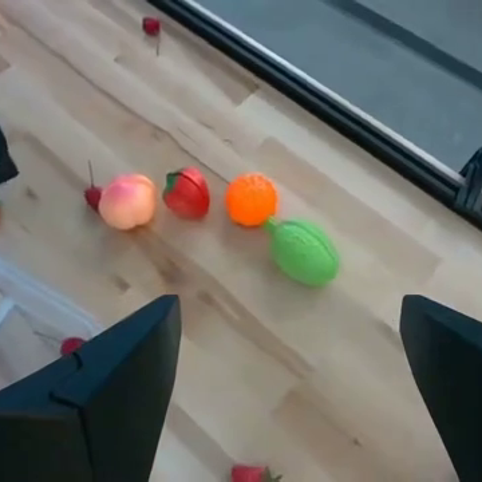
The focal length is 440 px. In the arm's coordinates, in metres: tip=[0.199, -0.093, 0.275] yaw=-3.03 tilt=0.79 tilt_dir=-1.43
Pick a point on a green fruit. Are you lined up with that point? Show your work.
Green fruit: pixel (304, 248)
Spot straight below the gripper: (283, 402)
Error right in the image ≈ 0.020 m
Error up in the image ≈ 0.126 m
Image right, in the arm's axes = (cos(yaw), sin(yaw)) = (cos(-3.03), sin(-3.03)) = (-0.994, -0.111)
Image up, in the arm's axes = (-sin(yaw), cos(yaw)) = (0.111, -0.994)
Move = error right × image right + error up × image up = 0.020 × (-0.994, -0.111) + 0.126 × (0.111, -0.994) = (-0.006, -0.127) m
Target = tip + move = (0.199, -0.093) + (-0.006, -0.127) = (0.193, -0.220) m
Length of the move = √((-0.006)² + (-0.127)²) = 0.127 m
Lined up (within 0.02 m)? 0.127 ≥ 0.02, so no
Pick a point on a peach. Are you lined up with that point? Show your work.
Peach: pixel (127, 200)
Spot straight below the gripper: (283, 402)
Error right in the image ≈ -0.142 m
Error up in the image ≈ 0.172 m
Image right, in the arm's axes = (cos(yaw), sin(yaw)) = (cos(-3.03), sin(-3.03)) = (-0.994, -0.111)
Image up, in the arm's axes = (-sin(yaw), cos(yaw)) = (0.111, -0.994)
Move = error right × image right + error up × image up = -0.142 × (-0.994, -0.111) + 0.172 × (0.111, -0.994) = (0.160, -0.155) m
Target = tip + move = (0.199, -0.093) + (0.160, -0.155) = (0.359, -0.248) m
Length of the move = √(0.160² + (-0.155)²) = 0.223 m
Lined up (within 0.02 m)? 0.223 ≥ 0.02, so no
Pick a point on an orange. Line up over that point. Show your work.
Orange: pixel (251, 194)
Spot straight below the gripper: (283, 402)
Error right in the image ≈ -0.029 m
Error up in the image ≈ 0.182 m
Image right, in the arm's axes = (cos(yaw), sin(yaw)) = (cos(-3.03), sin(-3.03)) = (-0.994, -0.111)
Image up, in the arm's axes = (-sin(yaw), cos(yaw)) = (0.111, -0.994)
Move = error right × image right + error up × image up = -0.029 × (-0.994, -0.111) + 0.182 × (0.111, -0.994) = (0.049, -0.178) m
Target = tip + move = (0.199, -0.093) + (0.049, -0.178) = (0.248, -0.271) m
Length of the move = √(0.049² + (-0.178)²) = 0.185 m
Already lined up (within 0.02 m)? 0.185 ≥ 0.02, so no
